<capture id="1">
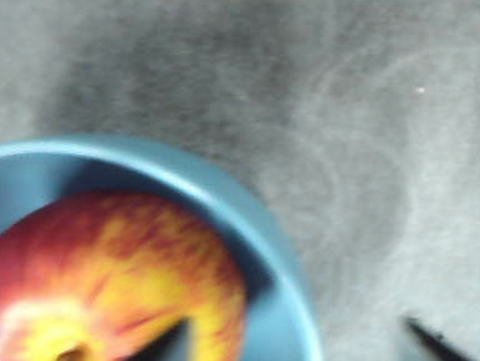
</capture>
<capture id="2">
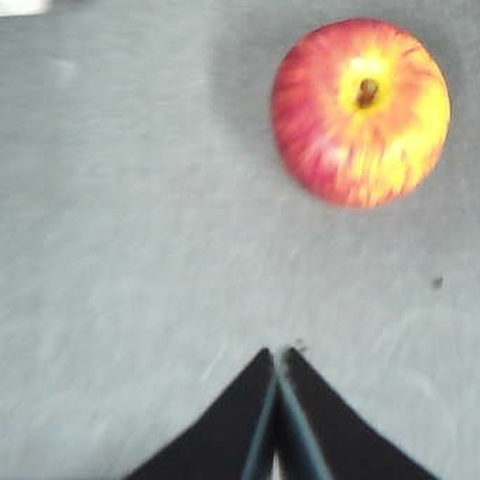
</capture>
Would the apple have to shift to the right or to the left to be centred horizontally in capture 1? right
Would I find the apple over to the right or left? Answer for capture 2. right
